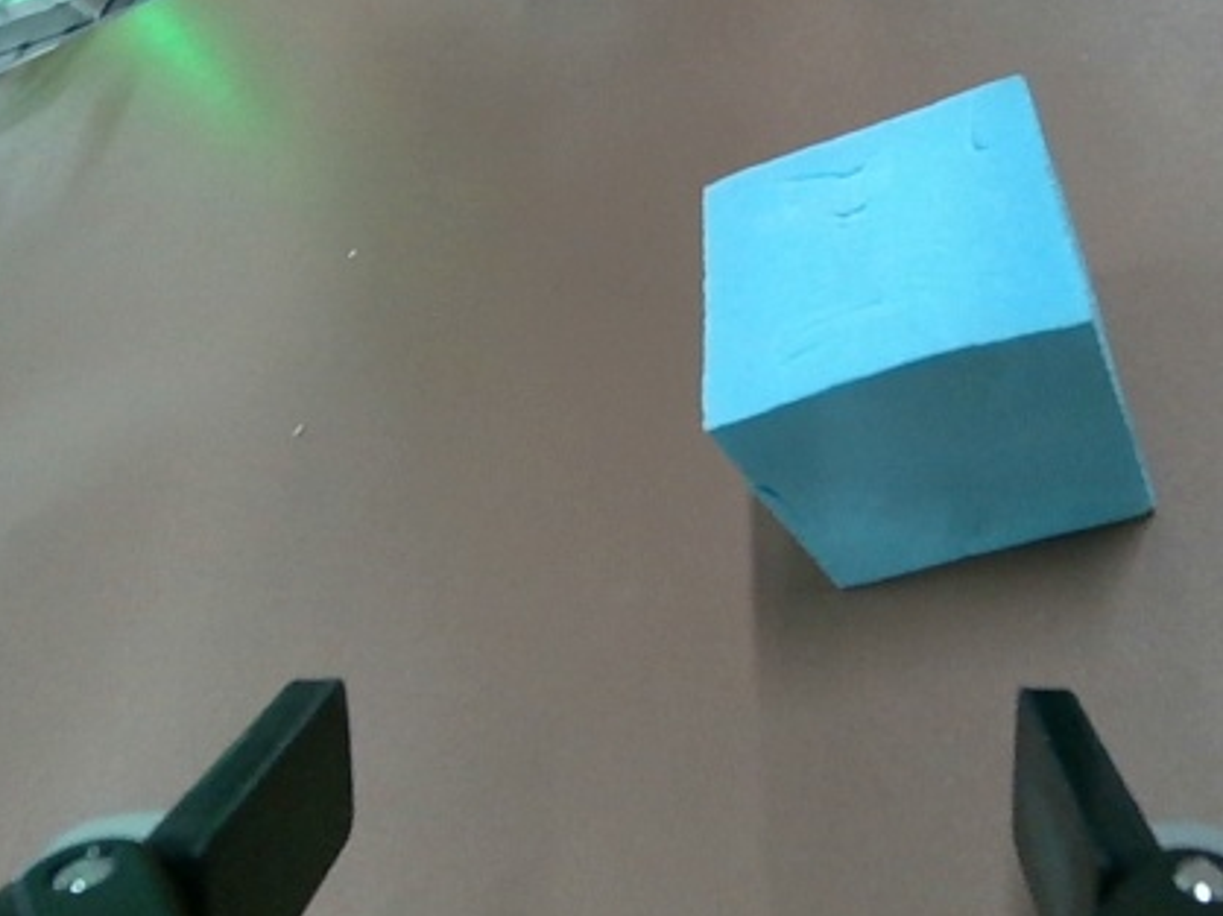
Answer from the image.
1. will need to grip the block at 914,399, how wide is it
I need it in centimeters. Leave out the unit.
6
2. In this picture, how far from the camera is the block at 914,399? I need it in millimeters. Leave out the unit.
177
